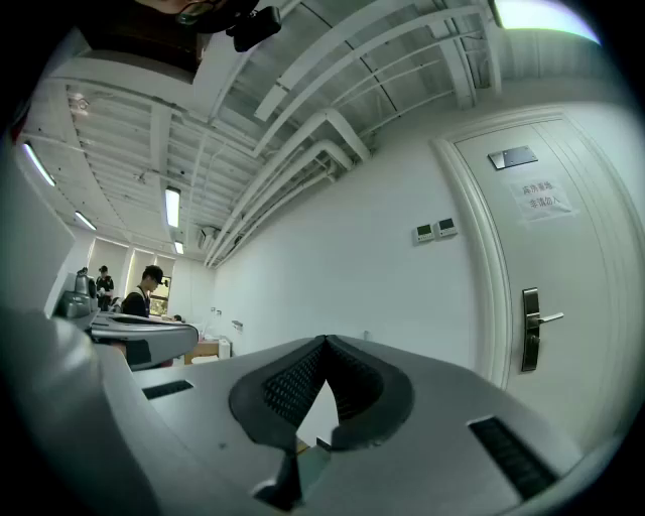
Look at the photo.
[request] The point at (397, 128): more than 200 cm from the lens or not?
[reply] No.
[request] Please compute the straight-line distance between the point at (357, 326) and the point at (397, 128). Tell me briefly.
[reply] The distance is about 160.0 cm.
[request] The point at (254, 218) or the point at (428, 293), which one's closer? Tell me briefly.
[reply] It looks like the point at (428, 293) is nearer.
